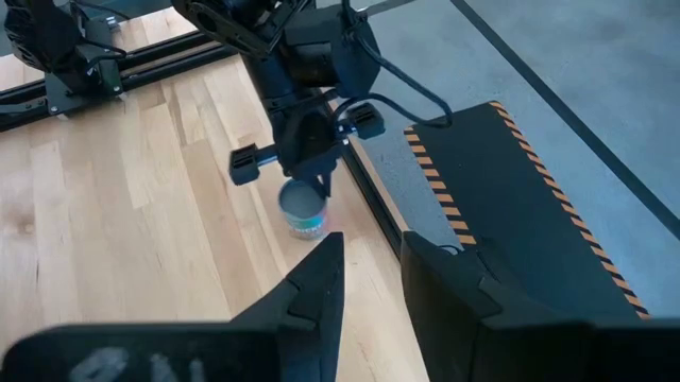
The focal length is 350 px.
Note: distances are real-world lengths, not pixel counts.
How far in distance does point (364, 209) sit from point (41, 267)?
482 millimetres

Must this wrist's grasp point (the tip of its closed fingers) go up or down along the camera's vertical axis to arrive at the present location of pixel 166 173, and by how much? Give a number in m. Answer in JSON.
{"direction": "up", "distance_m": 0.044}

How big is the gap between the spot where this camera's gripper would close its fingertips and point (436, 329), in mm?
37

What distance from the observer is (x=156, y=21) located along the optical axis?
0.708 m

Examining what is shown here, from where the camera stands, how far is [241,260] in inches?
19.56

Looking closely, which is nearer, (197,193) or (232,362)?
(232,362)

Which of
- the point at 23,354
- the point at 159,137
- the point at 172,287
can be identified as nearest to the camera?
the point at 23,354

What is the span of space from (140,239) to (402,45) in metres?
1.658

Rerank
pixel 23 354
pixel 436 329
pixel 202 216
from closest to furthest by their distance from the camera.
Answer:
pixel 23 354 → pixel 436 329 → pixel 202 216

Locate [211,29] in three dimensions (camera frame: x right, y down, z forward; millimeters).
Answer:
(-109, -135, 286)

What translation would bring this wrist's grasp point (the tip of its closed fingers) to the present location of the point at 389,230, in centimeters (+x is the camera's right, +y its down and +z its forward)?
(6.0, 4.2, 38.8)

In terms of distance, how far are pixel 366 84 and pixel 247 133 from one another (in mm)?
326

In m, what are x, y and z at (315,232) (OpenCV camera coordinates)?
(-0.036, 0.061, 0.479)

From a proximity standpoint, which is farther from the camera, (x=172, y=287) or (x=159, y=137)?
(x=159, y=137)

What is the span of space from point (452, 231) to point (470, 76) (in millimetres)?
833

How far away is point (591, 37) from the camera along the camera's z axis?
1813 millimetres

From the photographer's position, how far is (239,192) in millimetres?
543

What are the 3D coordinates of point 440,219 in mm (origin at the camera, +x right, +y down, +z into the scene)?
(406, 123, 1398)

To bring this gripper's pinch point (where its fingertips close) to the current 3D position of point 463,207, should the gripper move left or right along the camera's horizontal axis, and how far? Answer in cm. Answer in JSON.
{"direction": "right", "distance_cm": 49.0}

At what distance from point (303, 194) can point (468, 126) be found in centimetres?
131.9

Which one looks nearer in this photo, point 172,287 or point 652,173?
point 172,287

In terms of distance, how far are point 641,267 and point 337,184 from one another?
1427 millimetres

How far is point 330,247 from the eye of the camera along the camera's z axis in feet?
0.293

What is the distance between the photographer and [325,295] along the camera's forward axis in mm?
64

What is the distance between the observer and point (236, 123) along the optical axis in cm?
59.9

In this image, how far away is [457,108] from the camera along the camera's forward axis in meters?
1.629

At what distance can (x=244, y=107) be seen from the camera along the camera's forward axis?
61.3 cm
